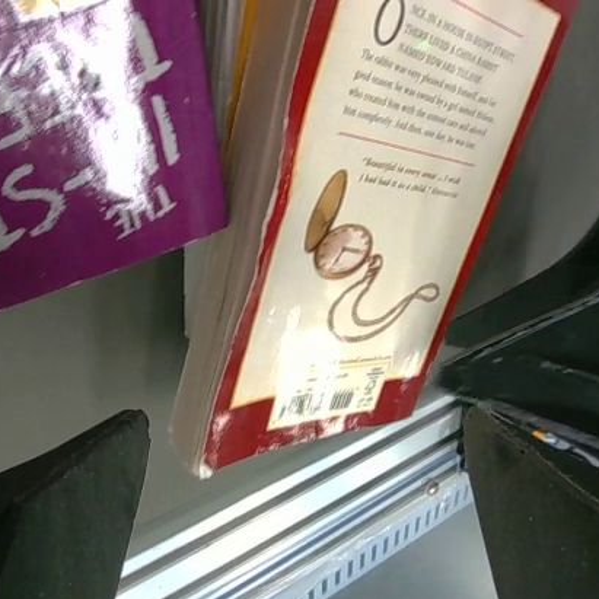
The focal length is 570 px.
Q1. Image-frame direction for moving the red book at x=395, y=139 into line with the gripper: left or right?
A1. left

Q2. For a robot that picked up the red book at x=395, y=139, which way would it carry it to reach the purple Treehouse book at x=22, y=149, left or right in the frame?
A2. left

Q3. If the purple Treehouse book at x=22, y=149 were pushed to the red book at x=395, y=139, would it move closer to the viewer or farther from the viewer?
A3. farther

